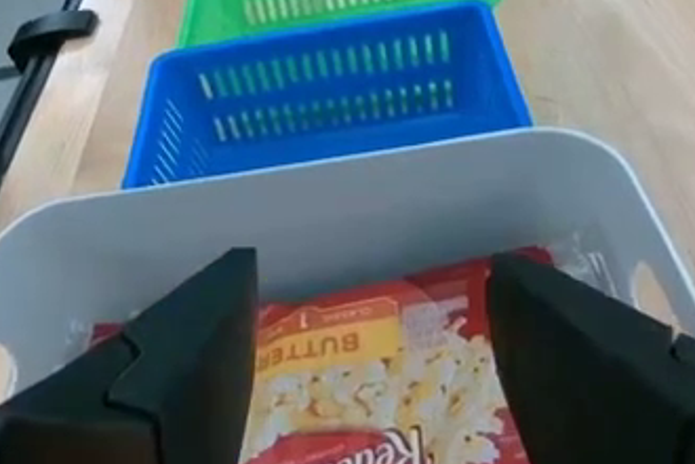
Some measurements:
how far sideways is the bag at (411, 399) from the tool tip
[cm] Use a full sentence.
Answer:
I need to move sideways to line up with the bag at (411, 399), and the move is 2 cm to the right.
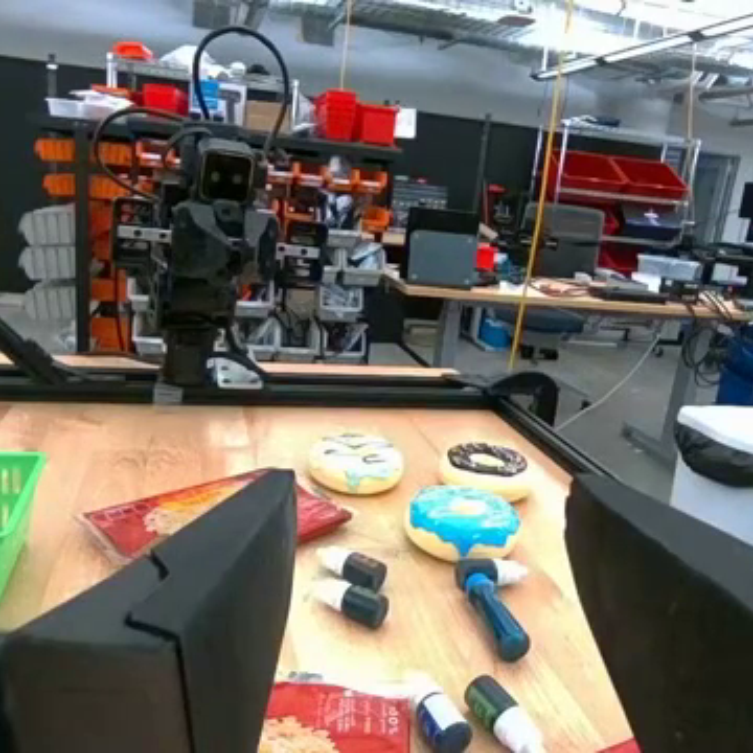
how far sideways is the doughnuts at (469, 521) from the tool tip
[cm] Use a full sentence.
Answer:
I need to move sideways to line up with the doughnuts at (469, 521), and the move is 6 cm to the right.
